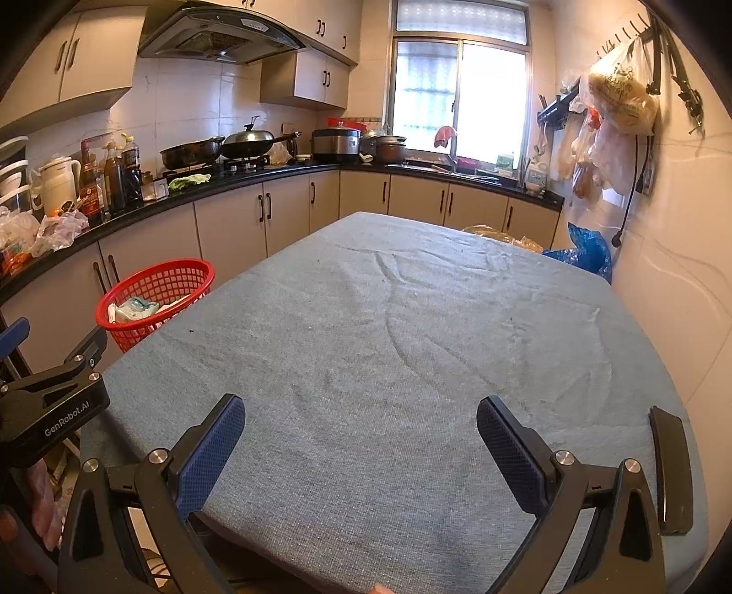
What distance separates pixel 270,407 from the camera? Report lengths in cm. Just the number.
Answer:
19.9
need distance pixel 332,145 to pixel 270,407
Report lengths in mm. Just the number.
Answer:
1841
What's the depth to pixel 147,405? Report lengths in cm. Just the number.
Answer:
17.7
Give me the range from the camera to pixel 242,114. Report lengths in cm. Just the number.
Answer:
134.6
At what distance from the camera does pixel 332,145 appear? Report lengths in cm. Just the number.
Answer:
159.8
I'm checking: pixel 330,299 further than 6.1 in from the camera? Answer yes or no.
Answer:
yes
